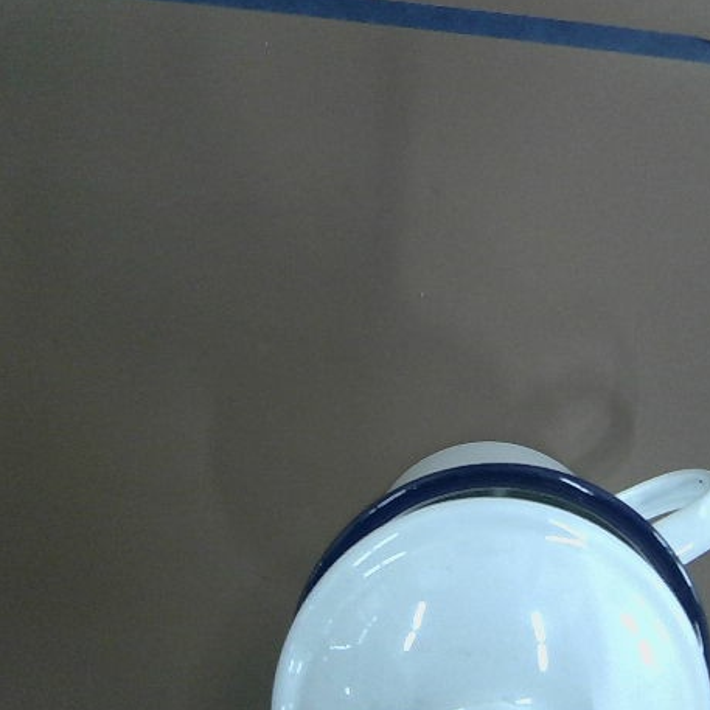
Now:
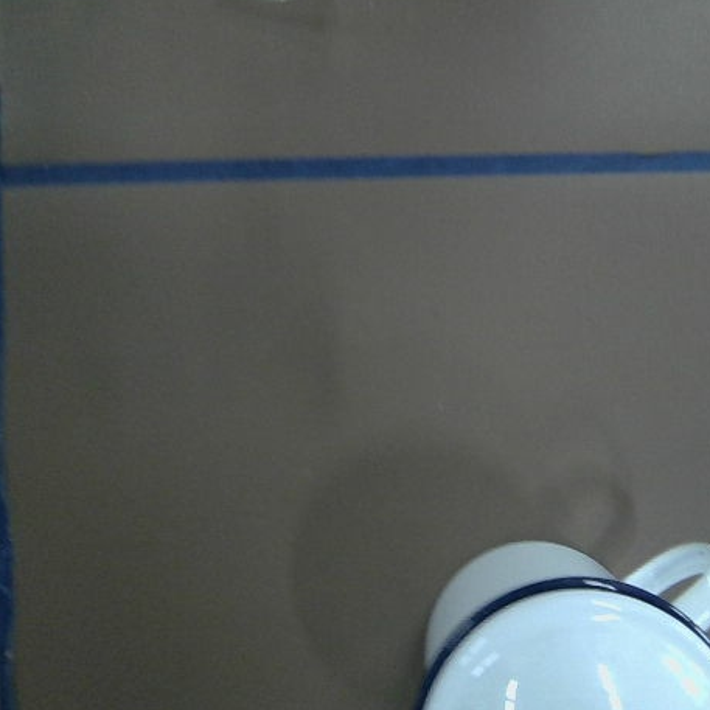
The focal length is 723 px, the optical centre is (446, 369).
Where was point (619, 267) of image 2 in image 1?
[660, 168]
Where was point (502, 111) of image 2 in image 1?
out of view
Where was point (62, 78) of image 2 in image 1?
out of view
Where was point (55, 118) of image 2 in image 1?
out of view
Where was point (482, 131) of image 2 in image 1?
out of view
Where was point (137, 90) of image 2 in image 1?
out of view
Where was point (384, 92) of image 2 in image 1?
out of view
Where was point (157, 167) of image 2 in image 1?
out of view
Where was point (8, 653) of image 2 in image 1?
out of view
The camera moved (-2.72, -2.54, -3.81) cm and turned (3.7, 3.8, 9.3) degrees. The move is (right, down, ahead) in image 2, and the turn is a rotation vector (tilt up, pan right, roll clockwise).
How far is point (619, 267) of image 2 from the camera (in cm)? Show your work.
Match in image 1: (660, 168)
Lens distortion: small
With the camera's turn undone = (660, 168) rotated by (-3.7, -3.8, -9.3) degrees = (576, 193)
Disparity in y = 193 − 267 = -74 px
Pixels from centre = 193 − 369 = -176 px
Depth = (focal length × move down − pixels from centre × move ahead) / disparity = (723 × (-2.54) − (-176) × (-3.81)) / (-74) = (-1836.42 − 670.56) / (-74) = -2506.98 / (-74) = 33.9 cm
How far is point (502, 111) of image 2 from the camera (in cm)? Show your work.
Match in image 1: out of view, so can't triangulate
Depth ≈ 34.2 cm
